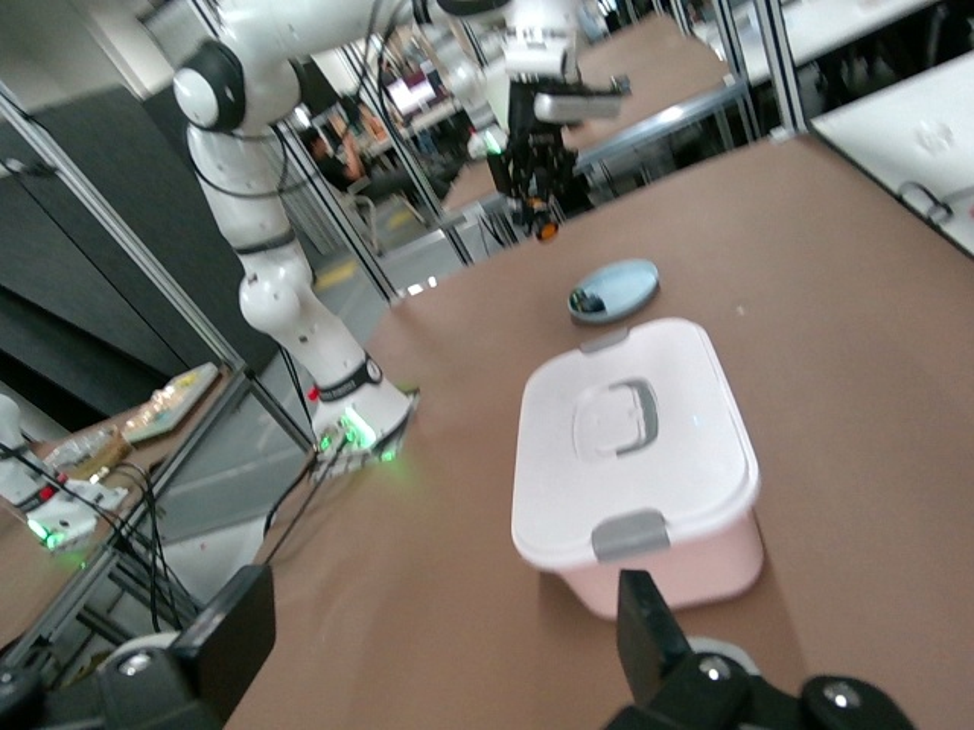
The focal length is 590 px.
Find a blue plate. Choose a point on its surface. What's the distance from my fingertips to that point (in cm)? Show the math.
Where the fingertips would meet: pixel (451, 581), depth: about 16.4 cm
Blue plate: pixel (615, 288), depth: about 117.0 cm
Ahead = object depth - fingertip depth = 117.0 - 16.4 = 100.6 cm
Right of the fingertips: about 25.9 cm
Down from the fingertips: about -21.7 cm
Straight-line distance = sqrt(ahead^2 + right^2 + down^2) = sqrt(100.6^2 + 25.9^2 + (-21.7)^2) = 106.1 cm
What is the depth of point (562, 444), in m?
0.63
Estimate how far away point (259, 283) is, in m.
0.96
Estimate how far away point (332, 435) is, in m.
1.14
